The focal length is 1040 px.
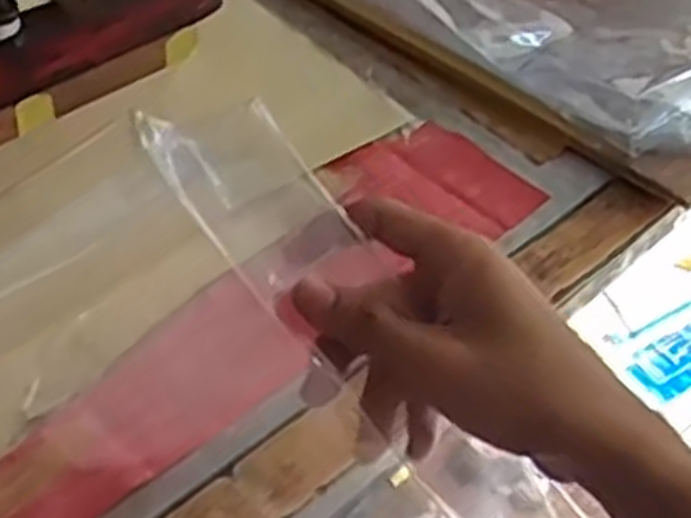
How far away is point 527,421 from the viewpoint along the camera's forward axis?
36.5cm

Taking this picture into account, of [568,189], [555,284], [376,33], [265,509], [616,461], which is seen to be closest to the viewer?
[616,461]

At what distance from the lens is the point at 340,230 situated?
39.3 cm

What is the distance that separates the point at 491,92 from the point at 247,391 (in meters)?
0.258

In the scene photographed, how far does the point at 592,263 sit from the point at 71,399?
0.268 meters

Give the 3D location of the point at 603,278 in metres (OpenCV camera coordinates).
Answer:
(0.137, 0.010, 0.549)

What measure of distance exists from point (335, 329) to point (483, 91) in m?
0.277

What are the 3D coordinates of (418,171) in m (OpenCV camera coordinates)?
(0.040, -0.048, 0.569)

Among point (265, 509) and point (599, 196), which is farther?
point (599, 196)

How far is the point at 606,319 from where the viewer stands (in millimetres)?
1621

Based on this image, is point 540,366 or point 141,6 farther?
point 141,6

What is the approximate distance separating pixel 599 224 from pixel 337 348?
0.230 meters

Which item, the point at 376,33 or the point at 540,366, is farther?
the point at 376,33

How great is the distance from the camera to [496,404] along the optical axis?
0.367 meters

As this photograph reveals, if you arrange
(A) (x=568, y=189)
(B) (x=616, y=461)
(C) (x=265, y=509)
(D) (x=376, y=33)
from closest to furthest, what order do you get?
(B) (x=616, y=461) < (C) (x=265, y=509) < (A) (x=568, y=189) < (D) (x=376, y=33)

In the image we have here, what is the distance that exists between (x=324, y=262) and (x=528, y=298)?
0.255 feet

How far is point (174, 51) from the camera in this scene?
573 mm

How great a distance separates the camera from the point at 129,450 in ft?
1.474

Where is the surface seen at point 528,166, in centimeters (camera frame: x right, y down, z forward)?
(10.3, -5.2, 58.2)

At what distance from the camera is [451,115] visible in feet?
2.001

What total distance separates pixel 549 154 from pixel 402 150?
8.4 centimetres

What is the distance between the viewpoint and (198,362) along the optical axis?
0.461m

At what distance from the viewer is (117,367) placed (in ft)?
1.528
